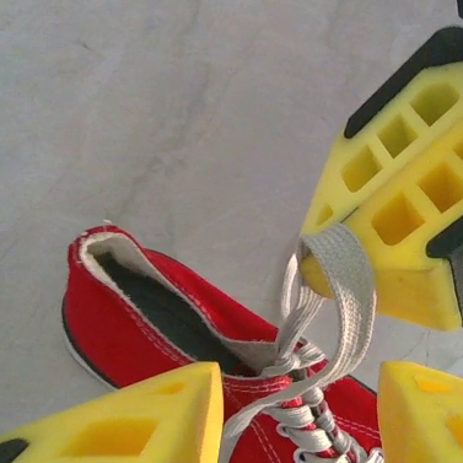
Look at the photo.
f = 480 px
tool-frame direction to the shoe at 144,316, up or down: down
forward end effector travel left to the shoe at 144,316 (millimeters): 89
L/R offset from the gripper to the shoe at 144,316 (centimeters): left 6
